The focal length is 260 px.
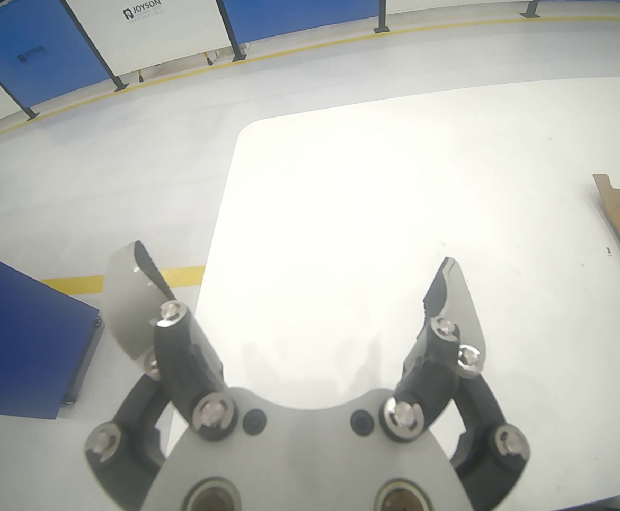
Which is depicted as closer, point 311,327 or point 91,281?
point 311,327

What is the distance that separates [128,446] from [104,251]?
169.2 cm

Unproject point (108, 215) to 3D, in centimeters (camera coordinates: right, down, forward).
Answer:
(-126.3, -25.1, 154.5)

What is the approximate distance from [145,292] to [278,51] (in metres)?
3.388

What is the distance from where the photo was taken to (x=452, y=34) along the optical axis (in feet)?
6.898

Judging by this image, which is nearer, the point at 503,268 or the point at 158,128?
the point at 503,268

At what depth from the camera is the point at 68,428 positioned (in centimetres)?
83.3

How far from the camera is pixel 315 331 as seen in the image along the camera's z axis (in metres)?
0.271

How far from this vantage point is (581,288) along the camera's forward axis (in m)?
0.245

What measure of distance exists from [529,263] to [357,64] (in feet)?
8.093

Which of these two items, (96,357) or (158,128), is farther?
(158,128)

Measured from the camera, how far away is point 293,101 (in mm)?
1948

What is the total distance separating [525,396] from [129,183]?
2163 millimetres

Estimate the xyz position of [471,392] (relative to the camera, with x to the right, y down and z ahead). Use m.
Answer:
(0.051, 0.043, 0.078)

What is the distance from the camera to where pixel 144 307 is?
8.7cm

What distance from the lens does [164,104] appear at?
239.9cm

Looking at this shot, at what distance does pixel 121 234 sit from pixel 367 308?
1.618 m

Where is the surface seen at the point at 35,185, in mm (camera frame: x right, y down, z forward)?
(-2342, -591, 1997)

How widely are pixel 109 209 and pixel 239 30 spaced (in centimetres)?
233.5

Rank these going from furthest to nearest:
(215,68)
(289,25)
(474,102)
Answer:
(215,68), (289,25), (474,102)

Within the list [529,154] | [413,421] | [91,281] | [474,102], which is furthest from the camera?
[91,281]

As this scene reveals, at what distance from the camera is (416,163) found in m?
0.381

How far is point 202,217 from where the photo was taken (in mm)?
1369
